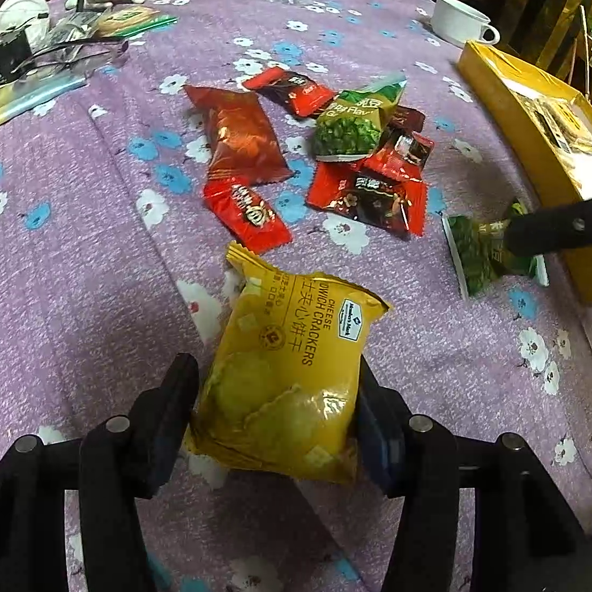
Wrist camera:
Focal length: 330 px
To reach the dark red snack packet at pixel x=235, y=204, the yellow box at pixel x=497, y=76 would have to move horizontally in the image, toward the left.
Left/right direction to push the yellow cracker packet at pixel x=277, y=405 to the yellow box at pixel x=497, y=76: right.
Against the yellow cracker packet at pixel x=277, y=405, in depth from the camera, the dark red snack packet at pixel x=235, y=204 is farther.
